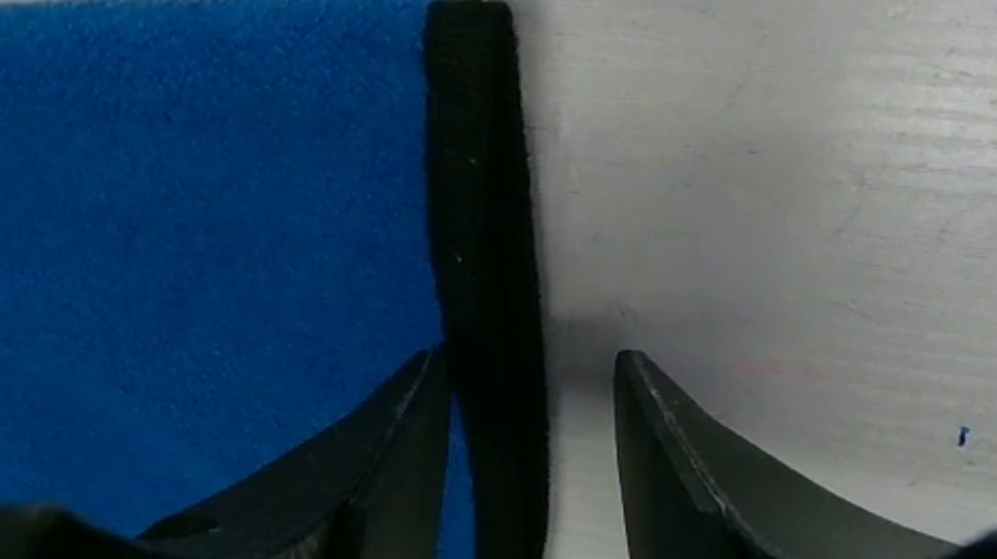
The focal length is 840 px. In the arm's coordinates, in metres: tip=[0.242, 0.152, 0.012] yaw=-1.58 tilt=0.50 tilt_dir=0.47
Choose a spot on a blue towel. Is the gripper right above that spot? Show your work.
Blue towel: pixel (148, 233)
Where the gripper would land: (530, 370)
Offset right in the image: about -0.070 m
Offset up in the image: about 0.022 m
Image right, in the arm's axes = (cos(yaw), sin(yaw)) = (cos(-1.58), sin(-1.58)) = (-0.009, -1.000)
Image up, in the arm's axes = (-sin(yaw), cos(yaw)) = (1.000, -0.009)
Move = offset right * image right + offset up * image up = -0.070 * (-0.009, -1.000) + 0.022 * (1.000, -0.009) = (0.023, 0.070) m
Target = tip + move = (0.242, 0.152) + (0.023, 0.070) = (0.265, 0.222) m
Distance to move = sqrt(0.023^2 + 0.070^2) = 0.074 m
Lined up (within 0.02 m)? 0.074 >= 0.02, so no
